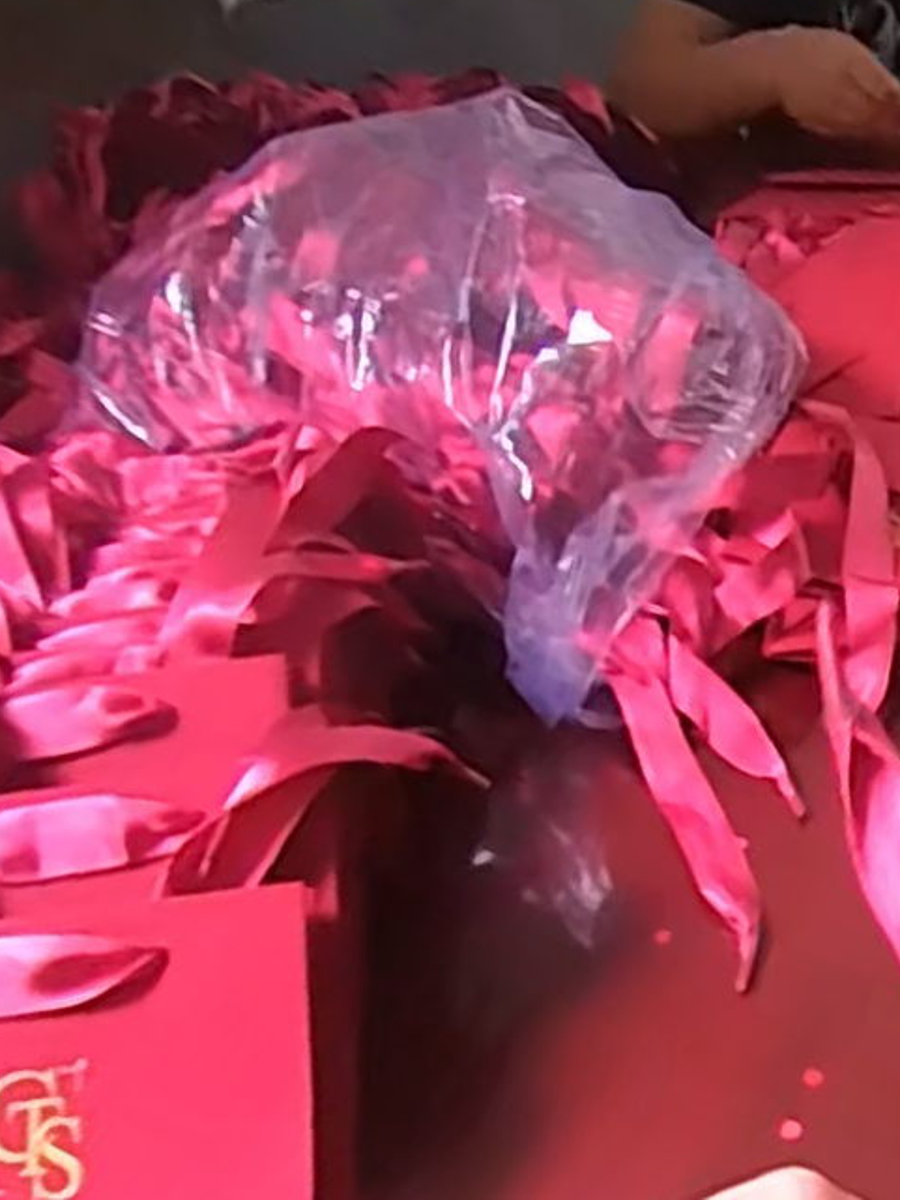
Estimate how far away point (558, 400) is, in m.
0.54
